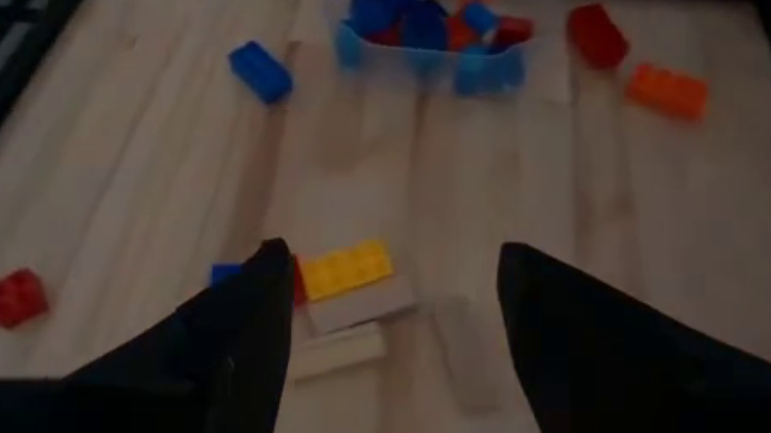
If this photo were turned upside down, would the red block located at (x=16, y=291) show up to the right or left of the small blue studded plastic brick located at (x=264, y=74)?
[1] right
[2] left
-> 1
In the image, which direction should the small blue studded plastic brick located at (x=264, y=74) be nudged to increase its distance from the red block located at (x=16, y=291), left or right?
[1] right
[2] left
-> 1
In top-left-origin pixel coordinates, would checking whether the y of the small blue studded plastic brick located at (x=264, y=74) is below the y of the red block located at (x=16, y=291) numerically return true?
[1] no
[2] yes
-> 2
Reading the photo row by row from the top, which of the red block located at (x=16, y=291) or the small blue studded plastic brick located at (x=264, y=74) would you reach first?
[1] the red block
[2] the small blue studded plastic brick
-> 2
